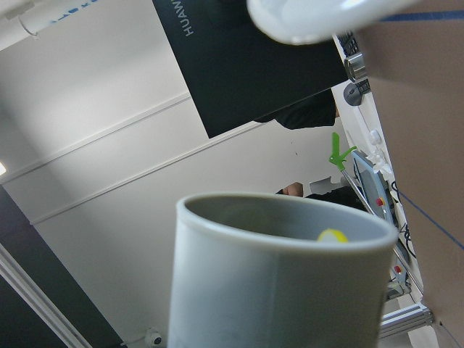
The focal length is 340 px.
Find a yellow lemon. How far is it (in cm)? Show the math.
Pixel: (332, 235)
Opposite edges: (320, 234), (345, 236)
Span in the image = √((345 − 320)² + (236 − 234)²) = 25 px
Physical span ≈ 1.1 cm
Depth = focal length × physical span ÷ span in the image = 340 × 1.1 ÷ 25 = 15.0 cm
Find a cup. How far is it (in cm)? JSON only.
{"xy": [275, 290], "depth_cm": 10.2}
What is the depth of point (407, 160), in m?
0.67
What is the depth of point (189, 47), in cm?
70.9
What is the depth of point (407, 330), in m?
0.93
